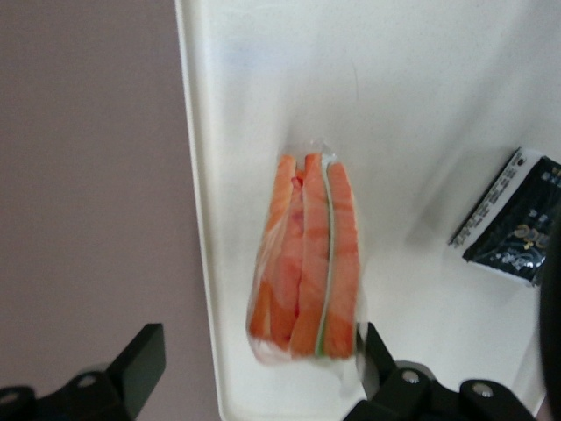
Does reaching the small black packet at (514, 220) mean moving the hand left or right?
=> Hmm, right.
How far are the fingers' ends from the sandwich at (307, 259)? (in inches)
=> 1.5 in, roughly.
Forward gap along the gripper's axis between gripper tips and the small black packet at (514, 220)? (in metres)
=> Looks like 0.042 m.
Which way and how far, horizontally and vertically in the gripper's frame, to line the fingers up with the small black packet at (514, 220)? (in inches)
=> Move 5.5 in to the right and 1.7 in up.
